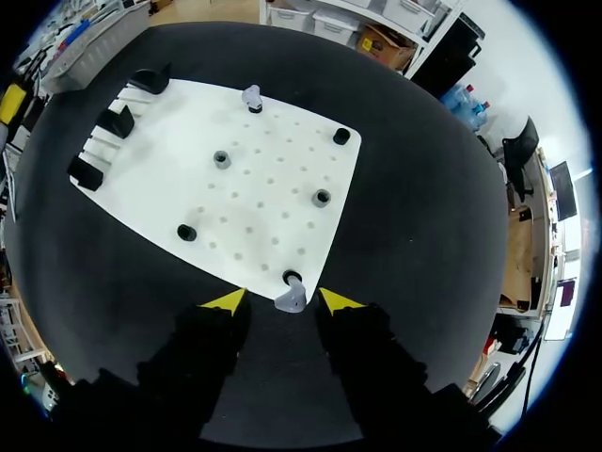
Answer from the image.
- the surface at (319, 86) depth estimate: 179 mm
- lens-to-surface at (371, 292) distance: 147 mm
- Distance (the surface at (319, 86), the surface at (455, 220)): 218 mm
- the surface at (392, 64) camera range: 946 mm
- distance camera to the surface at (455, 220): 173 mm
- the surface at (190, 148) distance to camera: 145 mm
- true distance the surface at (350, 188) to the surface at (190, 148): 139 mm
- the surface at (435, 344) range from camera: 145 mm
